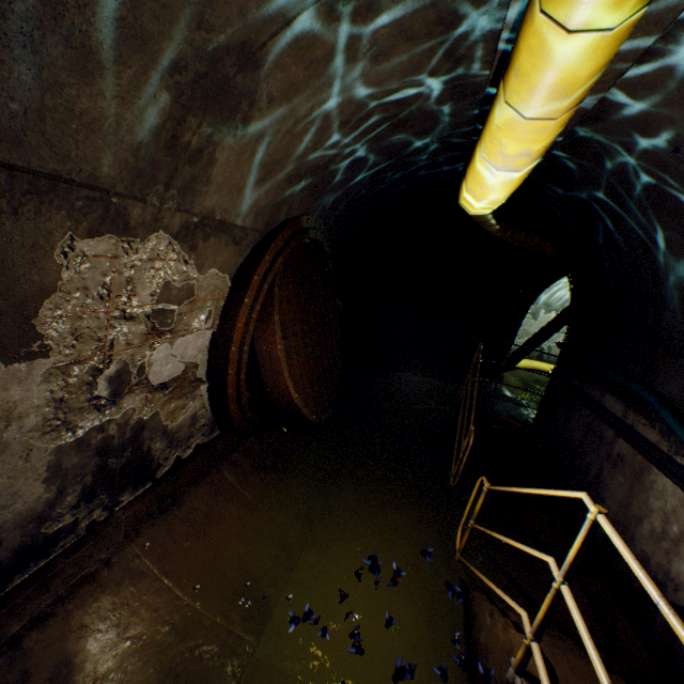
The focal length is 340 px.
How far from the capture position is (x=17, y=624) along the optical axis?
7.13 ft

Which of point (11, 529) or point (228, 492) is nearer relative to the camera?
point (11, 529)

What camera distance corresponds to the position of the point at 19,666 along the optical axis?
2053 millimetres

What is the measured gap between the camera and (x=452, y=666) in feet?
10.0

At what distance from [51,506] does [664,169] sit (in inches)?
210

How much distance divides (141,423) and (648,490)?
4851 mm

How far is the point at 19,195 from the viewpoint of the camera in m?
1.52

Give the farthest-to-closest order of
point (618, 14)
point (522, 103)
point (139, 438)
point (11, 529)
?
1. point (139, 438)
2. point (11, 529)
3. point (522, 103)
4. point (618, 14)

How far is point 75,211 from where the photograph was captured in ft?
5.80

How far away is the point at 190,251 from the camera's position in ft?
8.89

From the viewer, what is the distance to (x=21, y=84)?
1317 mm

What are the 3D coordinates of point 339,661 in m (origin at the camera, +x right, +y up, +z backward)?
(-0.02, -2.68, -2.88)

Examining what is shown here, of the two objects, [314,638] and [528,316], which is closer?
[314,638]

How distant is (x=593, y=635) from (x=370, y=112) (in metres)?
5.22

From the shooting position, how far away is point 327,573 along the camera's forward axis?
3.63m

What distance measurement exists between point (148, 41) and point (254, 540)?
4012 mm

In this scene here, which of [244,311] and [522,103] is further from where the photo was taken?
[244,311]

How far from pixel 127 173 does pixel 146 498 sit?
8.84ft

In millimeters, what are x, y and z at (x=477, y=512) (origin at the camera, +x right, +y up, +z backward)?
(1519, -1916, -3844)

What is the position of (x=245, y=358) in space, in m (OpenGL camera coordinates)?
(-1.03, -0.18, -3.64)

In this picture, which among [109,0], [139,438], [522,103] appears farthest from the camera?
[139,438]

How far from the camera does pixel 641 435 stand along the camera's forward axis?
372cm

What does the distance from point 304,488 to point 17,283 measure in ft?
12.6
